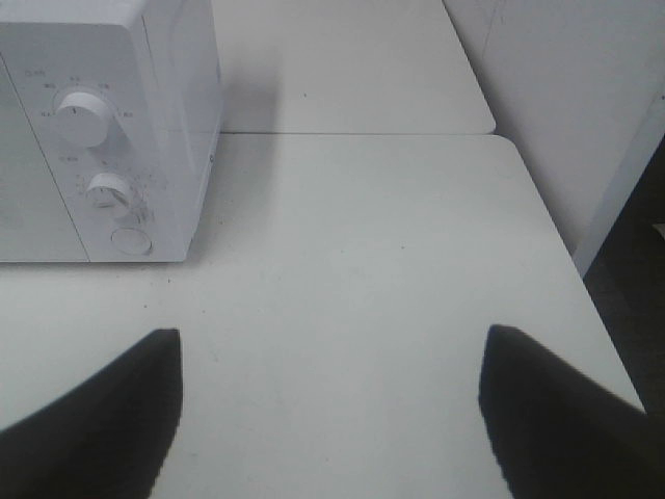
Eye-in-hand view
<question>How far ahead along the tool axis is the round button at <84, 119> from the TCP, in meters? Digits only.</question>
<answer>0.286</answer>
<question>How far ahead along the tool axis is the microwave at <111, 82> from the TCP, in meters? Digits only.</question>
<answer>0.293</answer>
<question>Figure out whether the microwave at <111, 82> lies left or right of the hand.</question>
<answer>left</answer>
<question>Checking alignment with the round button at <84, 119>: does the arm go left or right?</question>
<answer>left</answer>
